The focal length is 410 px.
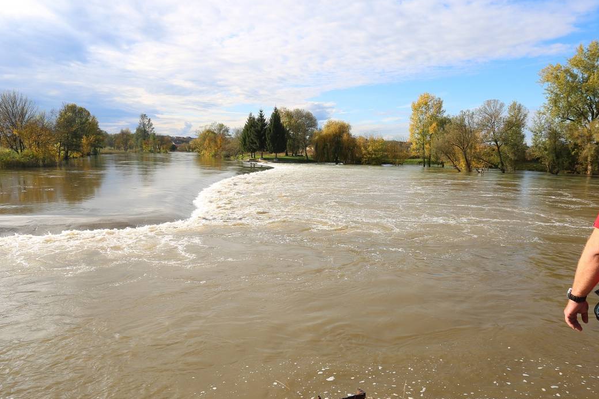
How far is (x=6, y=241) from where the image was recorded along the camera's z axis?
31.6ft

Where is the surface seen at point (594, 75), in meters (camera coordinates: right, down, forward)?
(28.53, -11.99, 37.32)

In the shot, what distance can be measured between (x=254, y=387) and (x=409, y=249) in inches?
233

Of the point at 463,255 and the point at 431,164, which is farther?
the point at 431,164

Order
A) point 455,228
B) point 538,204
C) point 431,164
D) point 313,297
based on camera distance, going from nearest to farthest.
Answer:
point 313,297 < point 455,228 < point 538,204 < point 431,164

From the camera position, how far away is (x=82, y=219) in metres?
12.1

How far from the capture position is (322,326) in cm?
486

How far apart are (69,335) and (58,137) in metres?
58.2

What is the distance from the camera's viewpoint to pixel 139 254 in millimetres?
8509

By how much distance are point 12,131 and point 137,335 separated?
185ft

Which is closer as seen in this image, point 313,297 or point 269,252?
point 313,297

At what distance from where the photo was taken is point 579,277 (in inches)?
84.6

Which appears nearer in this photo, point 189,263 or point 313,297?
point 313,297

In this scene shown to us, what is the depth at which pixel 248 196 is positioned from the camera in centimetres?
1904

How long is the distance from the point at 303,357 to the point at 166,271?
3.95m

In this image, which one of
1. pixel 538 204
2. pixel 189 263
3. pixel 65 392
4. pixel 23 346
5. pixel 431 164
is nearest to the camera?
pixel 65 392

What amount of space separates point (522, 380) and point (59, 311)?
5.66 m

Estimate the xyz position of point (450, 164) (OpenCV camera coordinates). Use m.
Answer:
(21.53, -4.82, 55.96)

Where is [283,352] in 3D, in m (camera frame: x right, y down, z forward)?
(-0.16, 1.64, 4.28)

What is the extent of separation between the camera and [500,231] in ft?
35.7

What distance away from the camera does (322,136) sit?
242 ft

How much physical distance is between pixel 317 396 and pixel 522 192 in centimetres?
2342

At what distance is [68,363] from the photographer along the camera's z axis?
4.23 meters
